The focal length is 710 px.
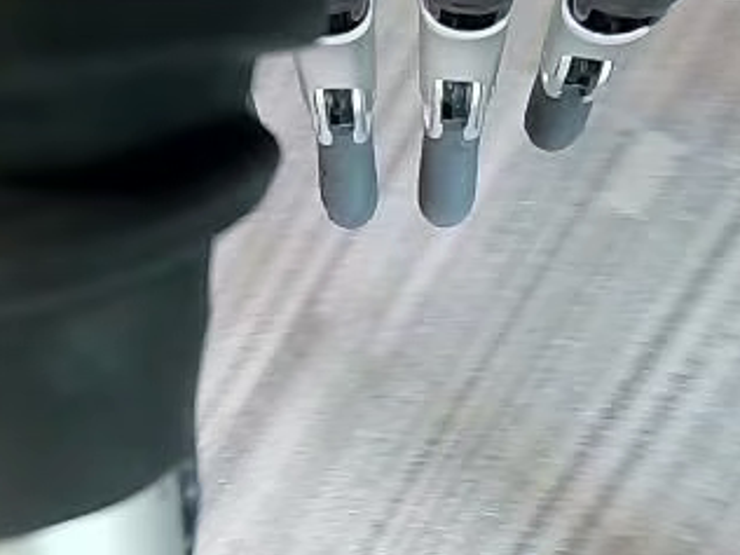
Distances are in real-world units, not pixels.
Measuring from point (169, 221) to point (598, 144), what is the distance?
1.719 ft

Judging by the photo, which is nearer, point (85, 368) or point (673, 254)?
point (85, 368)

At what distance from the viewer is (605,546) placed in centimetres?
51.7

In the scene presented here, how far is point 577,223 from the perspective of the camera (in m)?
0.536

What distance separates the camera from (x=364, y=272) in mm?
601

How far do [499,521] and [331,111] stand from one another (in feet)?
1.542

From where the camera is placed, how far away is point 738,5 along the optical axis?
500 mm

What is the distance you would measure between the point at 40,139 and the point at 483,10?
0.280 feet

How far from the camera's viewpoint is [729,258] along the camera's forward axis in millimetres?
495

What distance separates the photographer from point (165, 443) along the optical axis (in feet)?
0.207

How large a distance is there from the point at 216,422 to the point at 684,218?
0.431 m

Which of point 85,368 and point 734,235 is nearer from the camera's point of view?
point 85,368

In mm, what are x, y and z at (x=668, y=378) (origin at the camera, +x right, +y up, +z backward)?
(217, -73, -506)

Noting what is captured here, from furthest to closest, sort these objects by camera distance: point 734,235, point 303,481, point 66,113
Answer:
point 303,481, point 734,235, point 66,113

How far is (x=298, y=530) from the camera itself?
1.992 ft

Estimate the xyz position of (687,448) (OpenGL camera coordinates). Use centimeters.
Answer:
(22.7, -12.2, -50.0)

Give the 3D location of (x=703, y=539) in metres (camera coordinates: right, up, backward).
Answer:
(0.235, -0.184, -0.494)

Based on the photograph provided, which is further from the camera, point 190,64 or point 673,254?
point 673,254

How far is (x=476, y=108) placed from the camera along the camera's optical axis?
15.2cm

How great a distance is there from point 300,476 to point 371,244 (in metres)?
0.206

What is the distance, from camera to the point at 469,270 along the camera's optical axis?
566 millimetres

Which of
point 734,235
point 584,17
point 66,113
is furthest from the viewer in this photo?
point 734,235

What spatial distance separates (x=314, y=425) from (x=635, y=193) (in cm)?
32.3
